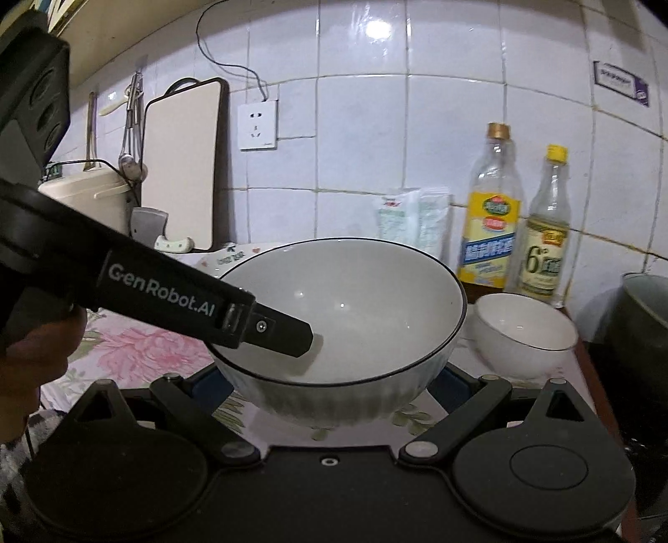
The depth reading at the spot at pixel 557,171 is 325 mm.
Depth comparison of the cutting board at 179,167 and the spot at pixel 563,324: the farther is the cutting board at 179,167.
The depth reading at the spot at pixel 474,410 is 72 mm.
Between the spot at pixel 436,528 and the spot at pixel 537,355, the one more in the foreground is the spot at pixel 436,528.
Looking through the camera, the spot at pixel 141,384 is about 257 mm away.
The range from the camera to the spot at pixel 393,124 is 434 mm.
